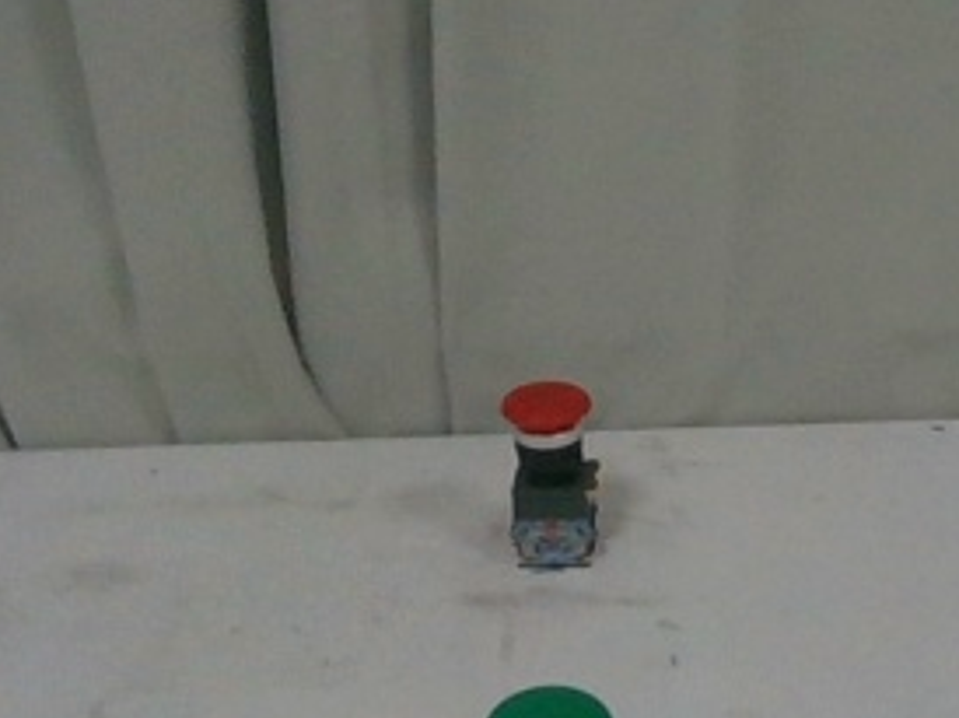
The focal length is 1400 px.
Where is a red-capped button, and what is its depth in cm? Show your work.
Pixel: (547, 408)
Edges: (506, 414), (589, 401)
Size in the image = sqrt((589 - 506)^2 + (414 - 401)^2) = 84 px
Physical size ≈ 3.5 cm
Distance = focal length * physical size / size in the image = 1400 * 3.5 / 84 = 58.3 cm
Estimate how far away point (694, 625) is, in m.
0.58
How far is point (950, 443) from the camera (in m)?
0.71
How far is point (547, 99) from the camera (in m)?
0.61
